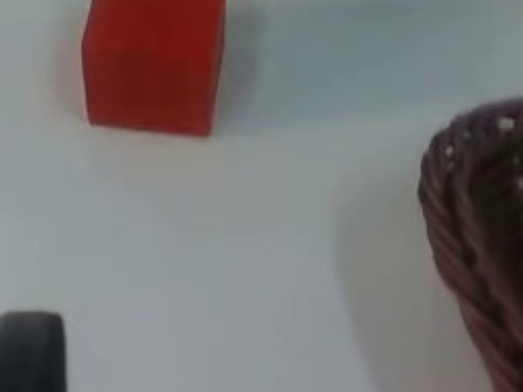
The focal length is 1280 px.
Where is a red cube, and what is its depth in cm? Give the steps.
Position in the image: (153, 45)
Opposite edges: (82, 34), (221, 51)
Size in the image = √((221 − 82)² + (51 − 34)²) = 140 px
Physical size ≈ 5.1 cm
Distance = focal length × physical size ÷ size in the image = 1280 × 5.1 ÷ 140 = 46.6 cm
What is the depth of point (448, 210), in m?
0.398
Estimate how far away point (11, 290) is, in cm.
45.8
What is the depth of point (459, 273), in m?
0.386
